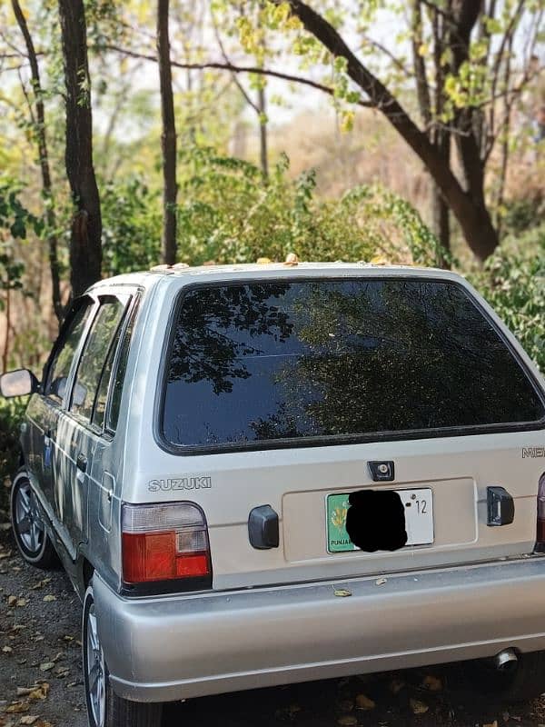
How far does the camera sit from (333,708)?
3.98 m

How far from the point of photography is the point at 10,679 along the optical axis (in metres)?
4.39

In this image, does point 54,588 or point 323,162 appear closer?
point 54,588

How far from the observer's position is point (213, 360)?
10.9 feet

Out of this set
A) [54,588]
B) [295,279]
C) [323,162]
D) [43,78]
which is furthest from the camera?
[323,162]

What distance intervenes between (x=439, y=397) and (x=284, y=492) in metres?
0.74

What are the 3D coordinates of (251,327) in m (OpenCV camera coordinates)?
(-0.08, -0.13, 3.44)

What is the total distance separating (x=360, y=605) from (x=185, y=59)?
13.3 m

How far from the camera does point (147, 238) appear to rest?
1059 centimetres

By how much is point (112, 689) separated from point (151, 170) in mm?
25468

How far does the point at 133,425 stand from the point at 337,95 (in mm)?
7999

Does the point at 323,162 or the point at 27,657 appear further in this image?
the point at 323,162

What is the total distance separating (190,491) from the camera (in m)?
3.07

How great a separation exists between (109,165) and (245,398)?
2712cm

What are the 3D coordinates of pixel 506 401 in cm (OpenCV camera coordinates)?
(88, 14, 359)

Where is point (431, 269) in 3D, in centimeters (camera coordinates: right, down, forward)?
(65, -38, 389)

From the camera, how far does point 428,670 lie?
4340 mm

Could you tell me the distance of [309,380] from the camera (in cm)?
337

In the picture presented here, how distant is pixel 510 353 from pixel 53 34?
260 inches

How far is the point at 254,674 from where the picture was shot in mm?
3049

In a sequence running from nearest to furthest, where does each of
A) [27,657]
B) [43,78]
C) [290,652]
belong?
[290,652] → [27,657] → [43,78]

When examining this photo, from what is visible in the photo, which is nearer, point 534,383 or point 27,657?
point 534,383

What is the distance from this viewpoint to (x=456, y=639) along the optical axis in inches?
128
